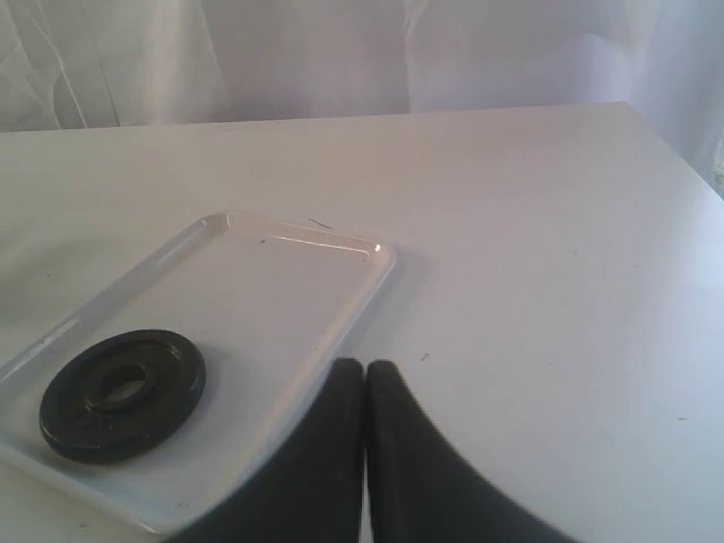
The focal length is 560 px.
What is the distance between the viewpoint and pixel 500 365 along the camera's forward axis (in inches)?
13.41

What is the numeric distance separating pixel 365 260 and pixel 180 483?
8.31 inches

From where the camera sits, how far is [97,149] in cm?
66.6

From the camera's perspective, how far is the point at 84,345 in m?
0.387

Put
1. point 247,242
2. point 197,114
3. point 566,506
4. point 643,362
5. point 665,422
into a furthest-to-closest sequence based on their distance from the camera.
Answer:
point 197,114, point 247,242, point 643,362, point 665,422, point 566,506

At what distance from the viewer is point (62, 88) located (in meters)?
0.728

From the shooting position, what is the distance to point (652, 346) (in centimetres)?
34.3

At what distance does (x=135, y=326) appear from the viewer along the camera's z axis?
0.399 metres

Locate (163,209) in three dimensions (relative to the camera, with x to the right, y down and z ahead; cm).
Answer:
(-18.8, -3.6, 53.6)

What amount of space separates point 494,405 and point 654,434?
8.1cm

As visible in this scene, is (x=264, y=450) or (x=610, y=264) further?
(x=610, y=264)

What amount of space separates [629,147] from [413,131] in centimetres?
22.5

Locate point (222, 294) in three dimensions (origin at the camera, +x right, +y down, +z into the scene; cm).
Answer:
(-10.4, 3.5, 42.0)

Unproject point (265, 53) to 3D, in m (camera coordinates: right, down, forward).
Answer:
(-0.115, -0.235, 0.677)

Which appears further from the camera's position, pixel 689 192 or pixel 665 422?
pixel 689 192

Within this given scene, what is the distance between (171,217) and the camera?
20.58 inches

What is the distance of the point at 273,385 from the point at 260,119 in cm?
46.2

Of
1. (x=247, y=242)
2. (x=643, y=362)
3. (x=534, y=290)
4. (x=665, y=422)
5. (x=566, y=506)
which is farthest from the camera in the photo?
(x=247, y=242)

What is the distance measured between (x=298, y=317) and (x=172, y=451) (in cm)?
12.0

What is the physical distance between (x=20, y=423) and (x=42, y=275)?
0.160 metres

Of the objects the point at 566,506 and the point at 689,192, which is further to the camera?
the point at 689,192

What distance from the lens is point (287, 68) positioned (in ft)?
2.246

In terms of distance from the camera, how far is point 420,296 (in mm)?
400
